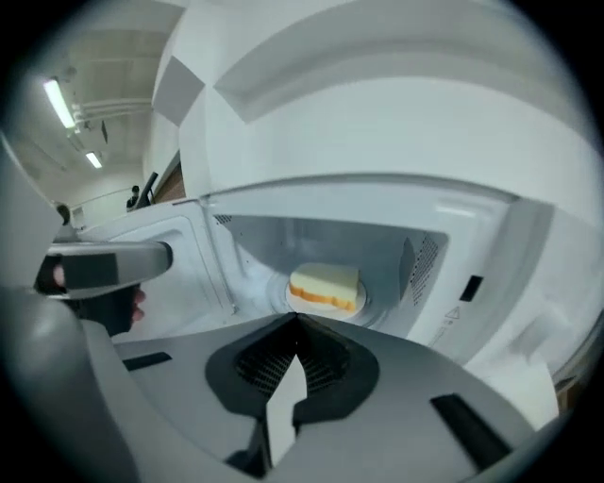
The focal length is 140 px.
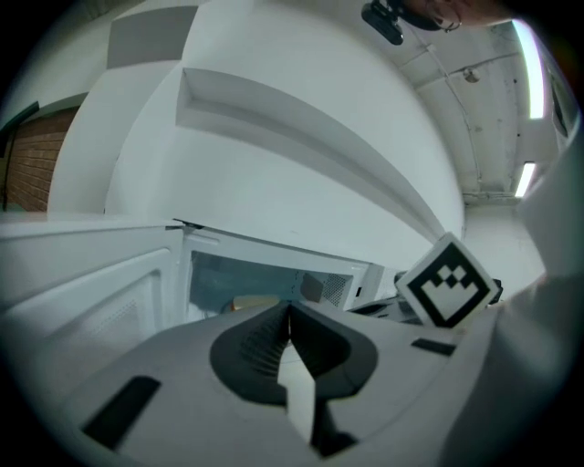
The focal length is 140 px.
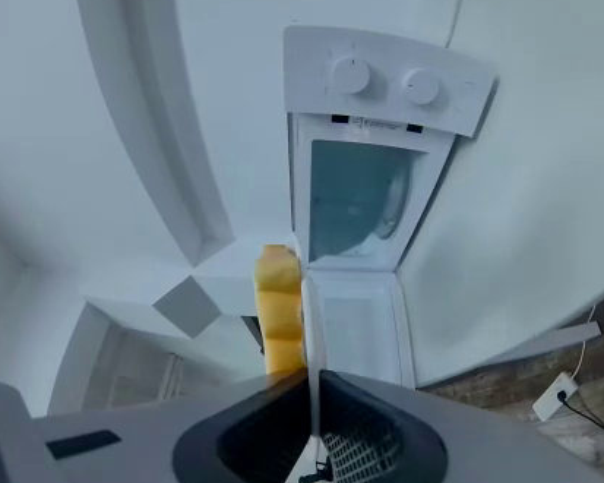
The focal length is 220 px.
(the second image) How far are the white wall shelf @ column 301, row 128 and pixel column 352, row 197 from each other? 41.6 centimeters
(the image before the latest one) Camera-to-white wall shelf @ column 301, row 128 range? 50.8 centimeters
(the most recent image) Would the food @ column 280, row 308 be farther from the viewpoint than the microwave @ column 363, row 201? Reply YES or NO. NO
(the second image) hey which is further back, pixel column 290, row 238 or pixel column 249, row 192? pixel column 290, row 238
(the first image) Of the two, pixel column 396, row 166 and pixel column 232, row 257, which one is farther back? pixel column 396, row 166
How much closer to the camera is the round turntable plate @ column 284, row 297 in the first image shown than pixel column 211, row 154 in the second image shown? 14.8 centimeters
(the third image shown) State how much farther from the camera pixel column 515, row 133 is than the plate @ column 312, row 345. 7.5 centimeters
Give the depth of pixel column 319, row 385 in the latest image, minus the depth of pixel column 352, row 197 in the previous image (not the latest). -57.8 centimeters
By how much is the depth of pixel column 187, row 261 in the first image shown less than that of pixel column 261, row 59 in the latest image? 28.1 centimeters
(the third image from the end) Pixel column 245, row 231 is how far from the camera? 26.8 centimeters
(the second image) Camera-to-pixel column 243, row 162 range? 46.5 centimeters
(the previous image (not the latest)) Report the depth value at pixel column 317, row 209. 59.6 centimeters
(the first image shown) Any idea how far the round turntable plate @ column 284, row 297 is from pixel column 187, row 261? 18.6 centimeters
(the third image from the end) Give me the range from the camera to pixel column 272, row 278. 32.6 centimeters
